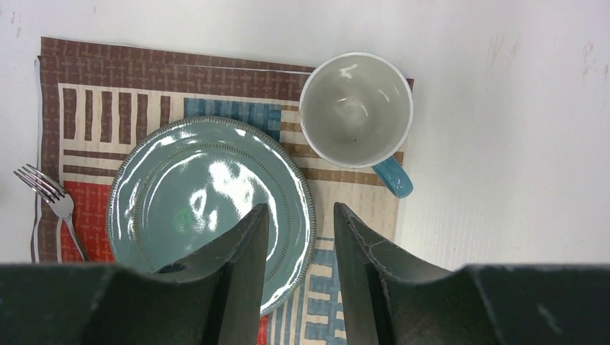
Query: If the gripper pushed the blue handle sideways away from itself, which way would the blue handle slide, left or right, from the camera's view?
Result: Right
Query: If the gripper's shell got scuffed by the blue handle, which side, left or right in the camera's view, would the scuff least likely be on?
Result: Left
